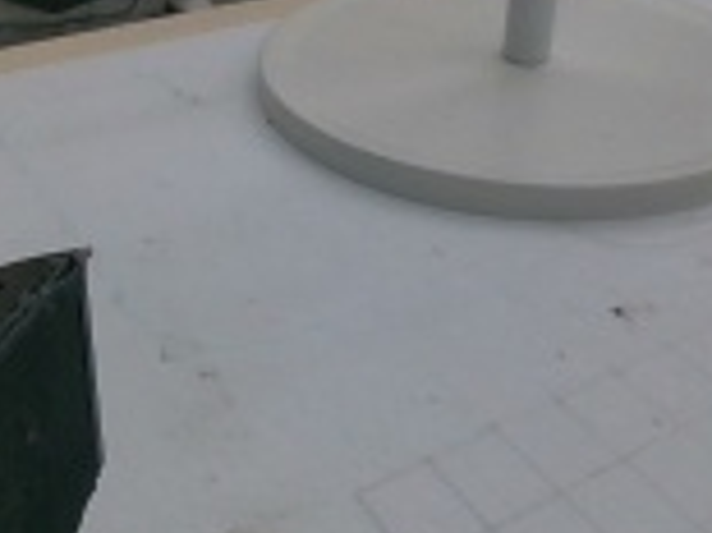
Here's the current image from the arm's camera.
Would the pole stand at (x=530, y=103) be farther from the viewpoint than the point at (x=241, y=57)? Nope
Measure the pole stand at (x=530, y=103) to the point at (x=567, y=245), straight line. About 7.8 cm apart.
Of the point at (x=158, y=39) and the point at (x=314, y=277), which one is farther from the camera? It's the point at (x=158, y=39).
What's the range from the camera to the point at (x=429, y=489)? Its depth is about 22.4 cm.
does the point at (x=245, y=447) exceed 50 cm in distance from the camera Nope
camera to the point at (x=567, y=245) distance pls The depth is 30.6 cm.
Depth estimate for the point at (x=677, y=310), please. The depth is 28.0 cm.
